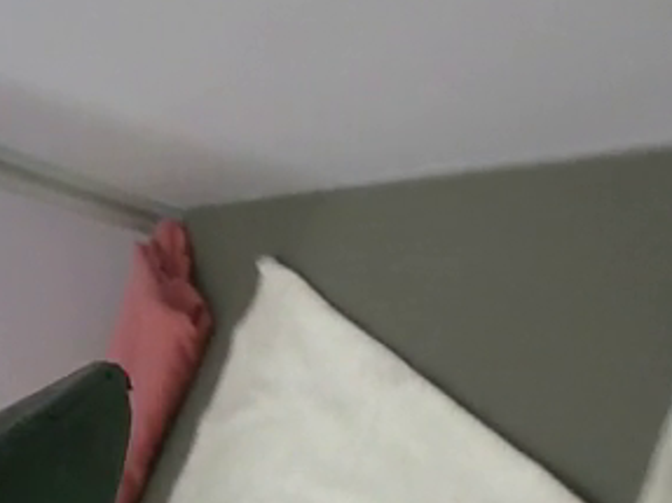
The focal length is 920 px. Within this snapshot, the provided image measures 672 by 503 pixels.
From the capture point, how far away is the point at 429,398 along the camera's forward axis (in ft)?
1.224

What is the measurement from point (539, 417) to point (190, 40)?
0.651 ft

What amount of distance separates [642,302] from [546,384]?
0.159 feet

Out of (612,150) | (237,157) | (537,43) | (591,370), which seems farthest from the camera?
(237,157)

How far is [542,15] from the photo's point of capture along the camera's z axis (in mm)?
248

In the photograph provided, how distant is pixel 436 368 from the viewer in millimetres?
382

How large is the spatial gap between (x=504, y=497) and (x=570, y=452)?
3.3 cm

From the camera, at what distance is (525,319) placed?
339 millimetres

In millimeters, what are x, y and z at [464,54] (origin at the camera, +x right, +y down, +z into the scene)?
(42, -63, 292)

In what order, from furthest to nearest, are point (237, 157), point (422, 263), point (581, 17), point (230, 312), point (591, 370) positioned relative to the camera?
point (230, 312), point (237, 157), point (422, 263), point (591, 370), point (581, 17)

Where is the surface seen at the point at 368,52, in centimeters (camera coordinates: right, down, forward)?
(1.2, -6.9, 31.8)

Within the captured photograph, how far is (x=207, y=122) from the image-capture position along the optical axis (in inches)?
19.36

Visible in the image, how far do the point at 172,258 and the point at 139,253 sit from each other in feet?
0.092

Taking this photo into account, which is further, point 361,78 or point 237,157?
point 237,157

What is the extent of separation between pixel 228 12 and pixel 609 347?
6.83 inches

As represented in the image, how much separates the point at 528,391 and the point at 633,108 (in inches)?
4.19

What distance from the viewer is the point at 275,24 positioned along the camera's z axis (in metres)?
0.322

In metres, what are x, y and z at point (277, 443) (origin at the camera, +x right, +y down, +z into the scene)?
(-0.030, 0.101, 0.486)

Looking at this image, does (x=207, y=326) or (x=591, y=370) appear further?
(x=207, y=326)

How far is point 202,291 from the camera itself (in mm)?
691

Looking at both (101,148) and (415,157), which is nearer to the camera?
(415,157)

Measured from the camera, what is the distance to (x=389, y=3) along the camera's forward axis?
10.78 inches

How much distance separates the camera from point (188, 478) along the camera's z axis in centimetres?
58.7
